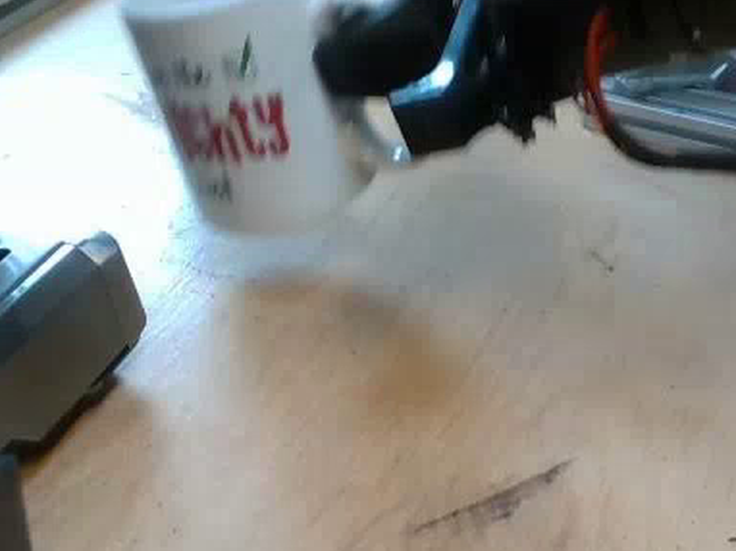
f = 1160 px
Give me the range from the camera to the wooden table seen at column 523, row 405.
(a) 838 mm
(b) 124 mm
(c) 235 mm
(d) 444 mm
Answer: (d)
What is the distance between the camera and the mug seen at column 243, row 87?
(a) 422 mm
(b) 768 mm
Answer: (a)
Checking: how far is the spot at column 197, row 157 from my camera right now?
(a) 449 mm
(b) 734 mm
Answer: (a)
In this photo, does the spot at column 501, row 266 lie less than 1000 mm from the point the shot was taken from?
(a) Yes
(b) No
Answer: (a)
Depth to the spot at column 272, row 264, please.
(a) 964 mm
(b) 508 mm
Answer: (b)
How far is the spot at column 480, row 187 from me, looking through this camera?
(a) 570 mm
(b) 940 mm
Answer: (a)
